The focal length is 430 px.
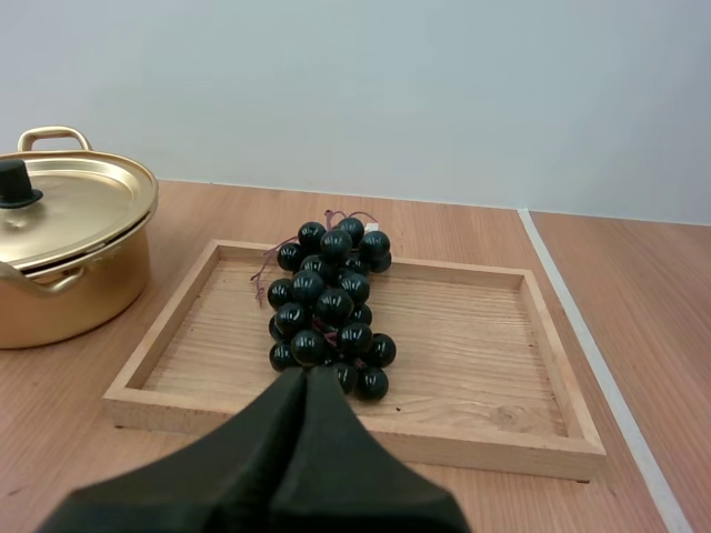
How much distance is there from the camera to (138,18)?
1.290ft

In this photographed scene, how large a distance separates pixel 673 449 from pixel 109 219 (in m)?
0.37

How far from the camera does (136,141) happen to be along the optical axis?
46.6 centimetres

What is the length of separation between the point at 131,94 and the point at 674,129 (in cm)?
54.0

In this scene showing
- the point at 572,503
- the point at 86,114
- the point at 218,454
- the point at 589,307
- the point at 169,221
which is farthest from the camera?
the point at 86,114

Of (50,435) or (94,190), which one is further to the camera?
(94,190)

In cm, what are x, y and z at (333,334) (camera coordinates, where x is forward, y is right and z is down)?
(24.8, -1.4, 3.7)

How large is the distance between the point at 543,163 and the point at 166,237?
1.246 feet

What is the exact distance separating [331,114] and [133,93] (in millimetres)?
203

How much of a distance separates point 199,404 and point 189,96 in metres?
0.33

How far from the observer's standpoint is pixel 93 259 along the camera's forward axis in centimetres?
25.6

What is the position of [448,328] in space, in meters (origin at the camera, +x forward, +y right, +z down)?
(0.306, 0.063, 0.041)

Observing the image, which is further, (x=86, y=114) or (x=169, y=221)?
(x=86, y=114)

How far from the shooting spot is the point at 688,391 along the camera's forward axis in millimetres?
280

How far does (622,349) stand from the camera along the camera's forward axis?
30.8 cm

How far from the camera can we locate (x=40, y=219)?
0.27m

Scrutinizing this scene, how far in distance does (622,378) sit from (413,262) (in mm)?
164

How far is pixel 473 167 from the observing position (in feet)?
1.49

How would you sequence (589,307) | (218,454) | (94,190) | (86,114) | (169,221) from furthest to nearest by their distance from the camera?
(86,114) > (169,221) > (589,307) > (94,190) > (218,454)

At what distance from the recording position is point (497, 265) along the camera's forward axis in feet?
1.27

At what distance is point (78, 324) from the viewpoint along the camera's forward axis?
11.05 inches

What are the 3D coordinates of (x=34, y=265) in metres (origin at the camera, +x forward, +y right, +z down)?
(0.232, -0.176, -0.002)

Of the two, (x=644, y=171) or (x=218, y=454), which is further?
(x=644, y=171)
